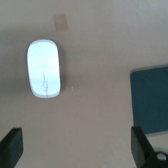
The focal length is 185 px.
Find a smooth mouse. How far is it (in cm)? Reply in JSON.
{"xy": [44, 68], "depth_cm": 35.7}
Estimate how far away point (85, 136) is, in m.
0.413
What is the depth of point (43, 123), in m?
0.398
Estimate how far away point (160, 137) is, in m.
0.428
